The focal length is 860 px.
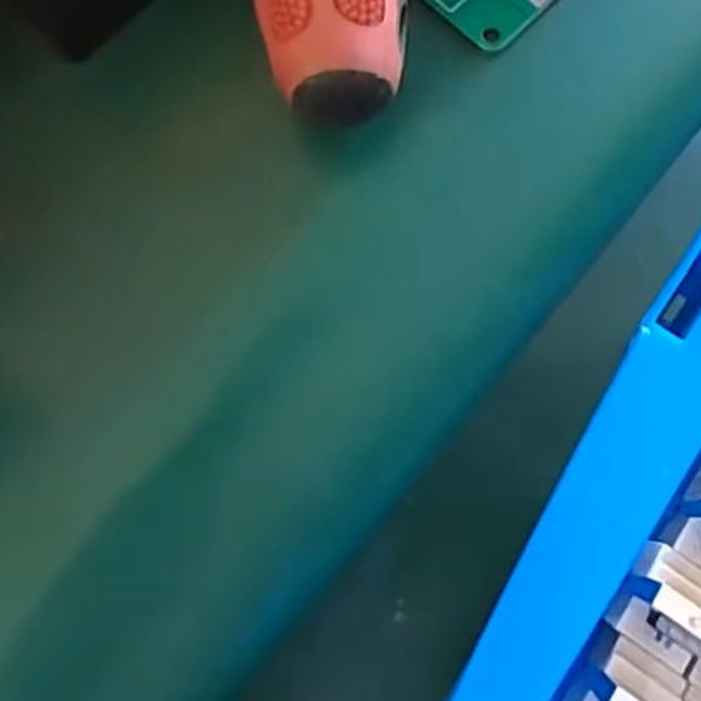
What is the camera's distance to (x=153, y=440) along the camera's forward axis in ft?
0.69

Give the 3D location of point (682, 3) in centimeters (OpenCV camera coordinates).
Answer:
(9.0, -9.4, 21.3)

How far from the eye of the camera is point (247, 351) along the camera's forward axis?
211mm

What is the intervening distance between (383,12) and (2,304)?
106 millimetres

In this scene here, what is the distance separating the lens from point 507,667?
8.97 inches

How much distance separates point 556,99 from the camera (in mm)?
205

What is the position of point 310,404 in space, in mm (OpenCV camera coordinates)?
(-8, 12, 215)

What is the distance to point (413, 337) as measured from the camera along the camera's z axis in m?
0.21

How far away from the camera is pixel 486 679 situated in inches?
8.96

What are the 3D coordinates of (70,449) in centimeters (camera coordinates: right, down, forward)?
(-6.2, 2.1, 20.9)

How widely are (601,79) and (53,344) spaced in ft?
0.48

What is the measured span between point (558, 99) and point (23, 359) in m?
0.14

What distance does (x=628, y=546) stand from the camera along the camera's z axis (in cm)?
22.9

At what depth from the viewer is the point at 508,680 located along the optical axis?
227mm

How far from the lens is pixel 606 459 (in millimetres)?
232
